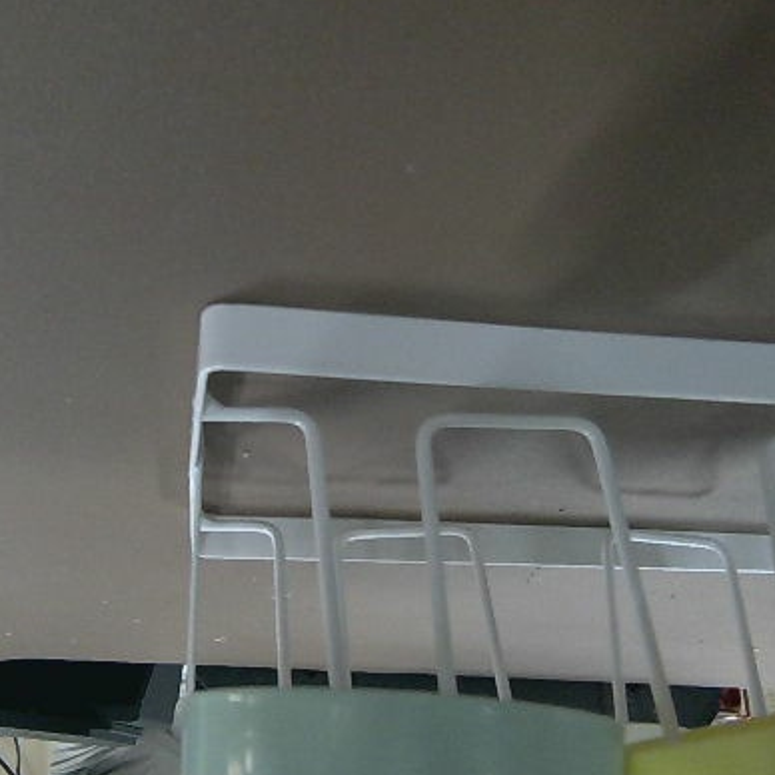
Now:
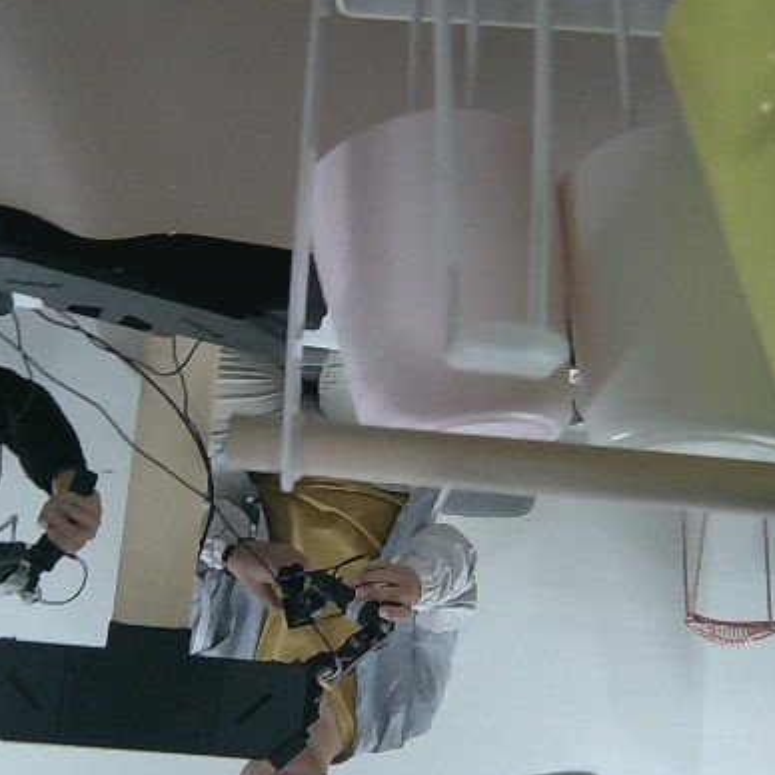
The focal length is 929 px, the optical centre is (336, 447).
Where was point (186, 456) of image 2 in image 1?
out of view
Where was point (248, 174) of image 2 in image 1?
[92, 626]
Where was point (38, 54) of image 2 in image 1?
out of view
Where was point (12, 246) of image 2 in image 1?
out of view
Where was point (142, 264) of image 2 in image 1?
out of view
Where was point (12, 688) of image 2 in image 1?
out of view
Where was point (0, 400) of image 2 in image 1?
out of view
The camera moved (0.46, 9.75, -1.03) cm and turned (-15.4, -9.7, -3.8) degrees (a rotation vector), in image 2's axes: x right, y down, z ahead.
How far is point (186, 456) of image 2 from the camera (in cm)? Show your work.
In image 1: out of view, so can't triangulate
Depth ≈ 118.5 cm
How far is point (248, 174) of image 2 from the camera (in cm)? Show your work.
In image 1: (92, 626)
Lens distortion: small
Corrected for the turn = (92, 626) rotated by (15.4, 9.7, 3.8) degrees = (255, 361)
Shift in y = 361 - 174 = 187 px
Pixels from centre = 361 - 447 = -86 px
Depth = (focal length · move down - pixels from centre · move ahead) / shift = (929 · 9.75 - (-86) · (-1.03)) / 187 = (9057.75 - 88.58) / 187 = 8969.17 / 187 = 48.0 cm
